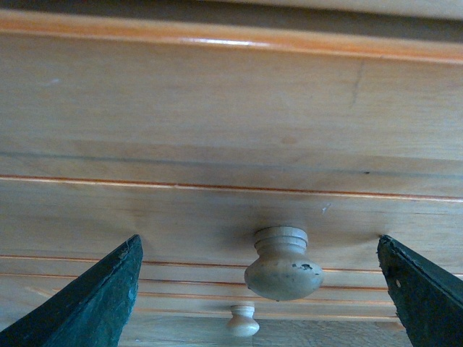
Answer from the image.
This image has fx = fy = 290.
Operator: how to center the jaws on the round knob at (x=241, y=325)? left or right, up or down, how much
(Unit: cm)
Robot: Aligning the claw with the round knob at (x=241, y=325) in the tool frame takes 0.1 cm to the left and 13.5 cm down.
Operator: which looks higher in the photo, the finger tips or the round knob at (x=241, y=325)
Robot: The finger tips are higher in the photo.
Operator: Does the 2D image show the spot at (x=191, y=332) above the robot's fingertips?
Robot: No.
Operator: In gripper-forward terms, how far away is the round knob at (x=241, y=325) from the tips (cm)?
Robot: The approach-axis offset between the TCP and the round knob at (x=241, y=325) is 5.5 cm.
